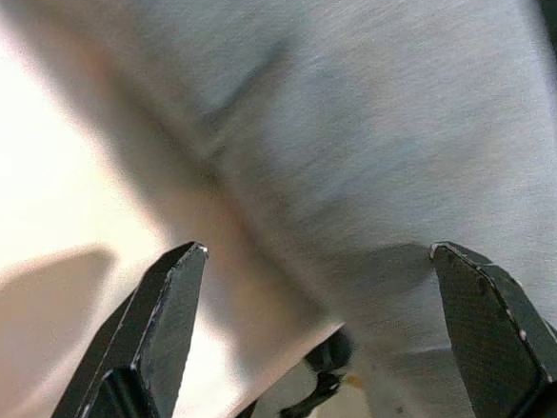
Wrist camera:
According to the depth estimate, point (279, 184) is 11.3 cm from the camera.
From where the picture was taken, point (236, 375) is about 16.8 cm away.
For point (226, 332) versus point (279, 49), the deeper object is point (226, 332).
